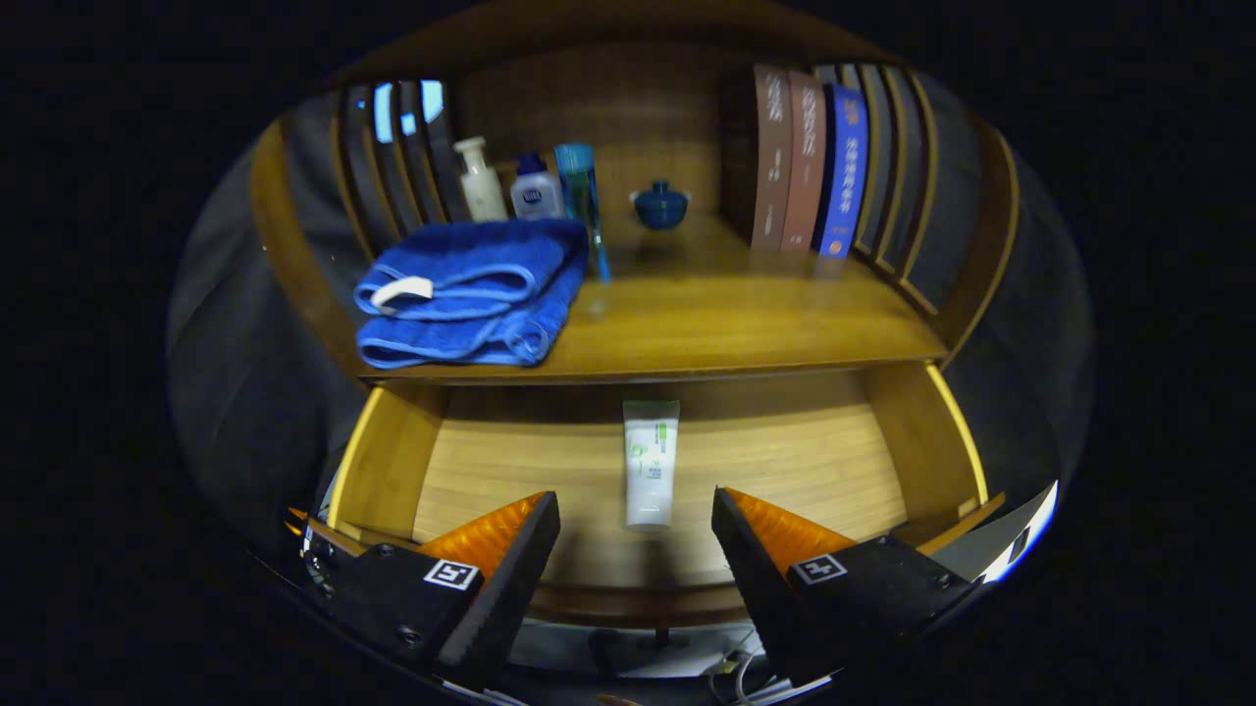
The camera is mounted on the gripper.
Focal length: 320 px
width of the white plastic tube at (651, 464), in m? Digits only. 0.041
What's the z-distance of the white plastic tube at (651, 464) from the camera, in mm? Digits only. 255
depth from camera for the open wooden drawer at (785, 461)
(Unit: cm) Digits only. 25.3
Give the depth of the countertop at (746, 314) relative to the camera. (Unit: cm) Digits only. 23.3
